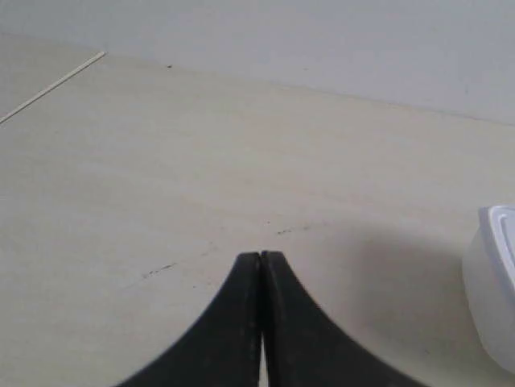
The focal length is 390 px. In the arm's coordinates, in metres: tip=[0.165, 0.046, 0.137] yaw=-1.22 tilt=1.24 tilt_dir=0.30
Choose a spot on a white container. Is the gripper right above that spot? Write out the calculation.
White container: at (488, 314)
Spot straight below the gripper: below the image
Gap right in the image ≈ 0.213 m
Gap up in the image ≈ 0.107 m
Image right, in the arm's axes = (cos(yaw), sin(yaw)) = (cos(-1.22), sin(-1.22)) = (0.344, -0.939)
Image up, in the arm's axes = (-sin(yaw), cos(yaw)) = (0.939, 0.344)
Move = gap right × image right + gap up × image up = 0.213 × (0.344, -0.939) + 0.107 × (0.939, 0.344) = (0.174, -0.163) m
Target = tip + move = (0.165, 0.046) + (0.174, -0.163) = (0.339, -0.117) m
Length of the move = √(0.174² + (-0.163)²) = 0.238 m
Lined up (within 0.02 m)? 0.238 ≥ 0.02, so no
